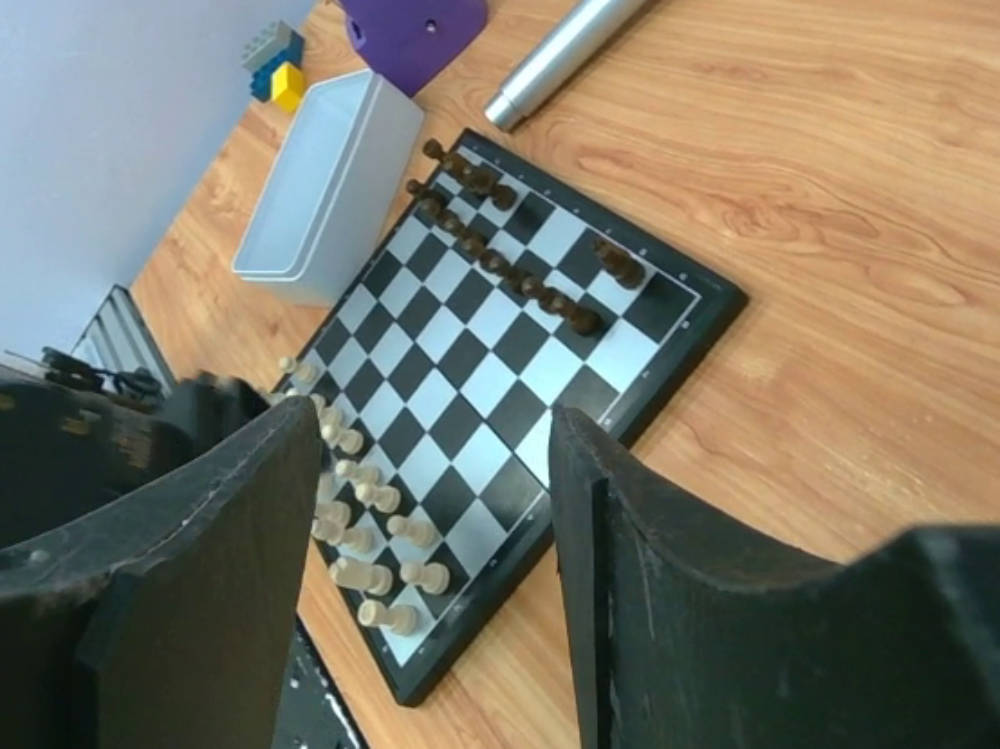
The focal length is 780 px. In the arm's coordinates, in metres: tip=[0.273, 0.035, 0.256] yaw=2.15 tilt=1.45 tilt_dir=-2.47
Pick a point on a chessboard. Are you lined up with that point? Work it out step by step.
Chessboard: at (455, 345)
Going straight down, the gripper lands at: (813, 615)
Error right in the image ≈ -0.179 m
Error up in the image ≈ 0.185 m
Image right, in the arm's axes = (cos(yaw), sin(yaw)) = (cos(2.15), sin(2.15)) = (-0.547, 0.837)
Image up, in the arm's axes = (-sin(yaw), cos(yaw)) = (-0.837, -0.547)
Move = error right × image right + error up × image up = -0.179 × (-0.547, 0.837) + 0.185 × (-0.837, -0.547) = (-0.057, -0.251) m
Goal = tip + move = (0.273, 0.035) + (-0.057, -0.251) = (0.216, -0.216) m
Distance to move = √((-0.057)² + (-0.251)²) = 0.257 m
Lined up (within 0.02 m)? 0.257 ≥ 0.02, so no
